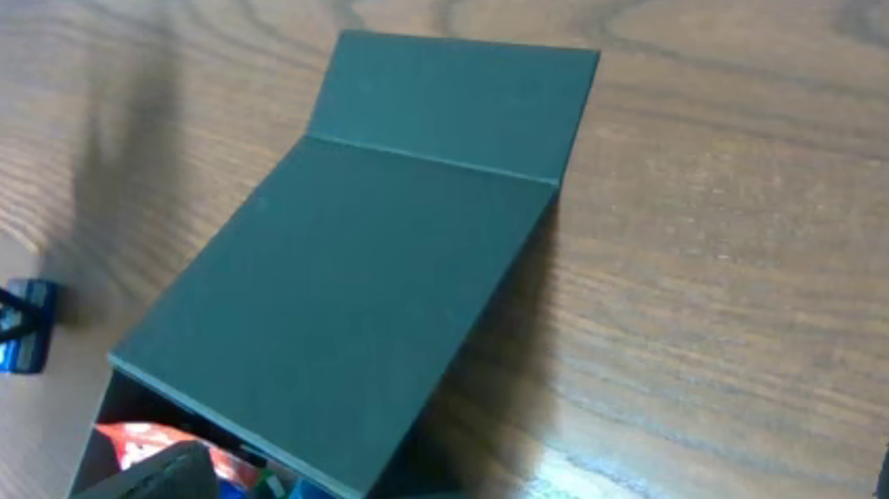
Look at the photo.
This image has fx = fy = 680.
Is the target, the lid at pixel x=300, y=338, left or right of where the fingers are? Left
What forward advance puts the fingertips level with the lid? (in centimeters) 22.3 cm
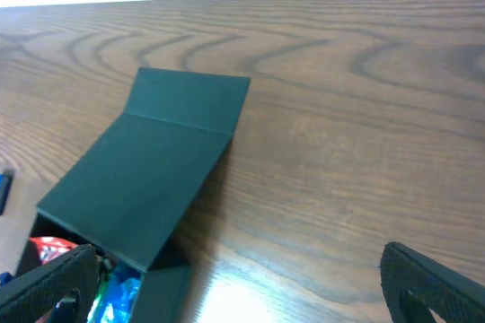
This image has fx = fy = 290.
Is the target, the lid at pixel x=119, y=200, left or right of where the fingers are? Left
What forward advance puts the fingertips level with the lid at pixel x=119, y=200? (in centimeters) 22.0 cm
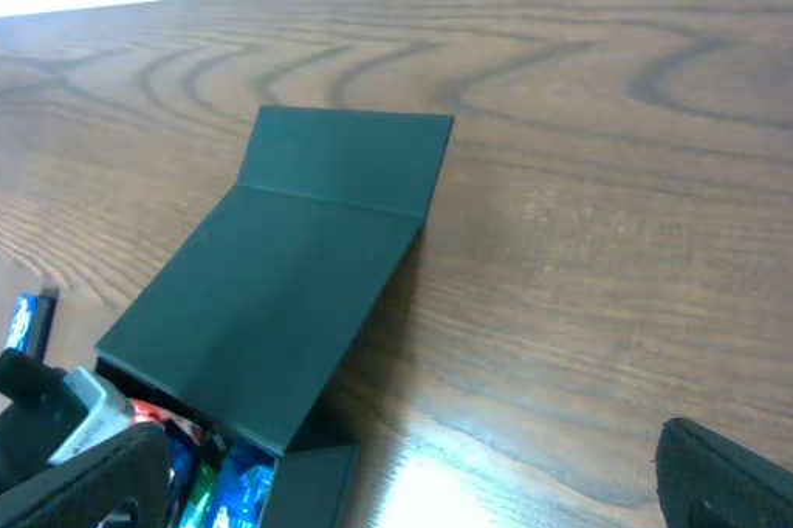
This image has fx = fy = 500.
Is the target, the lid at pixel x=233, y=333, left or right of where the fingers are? Left
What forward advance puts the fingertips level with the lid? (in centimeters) 22.7 cm
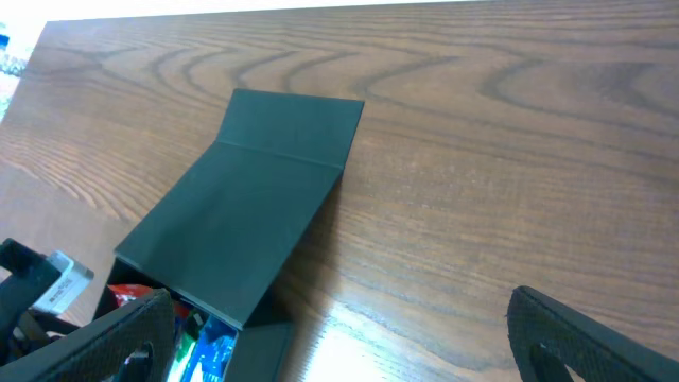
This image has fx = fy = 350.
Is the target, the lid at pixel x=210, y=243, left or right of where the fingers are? Left
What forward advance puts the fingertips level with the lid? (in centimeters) 22.2 cm
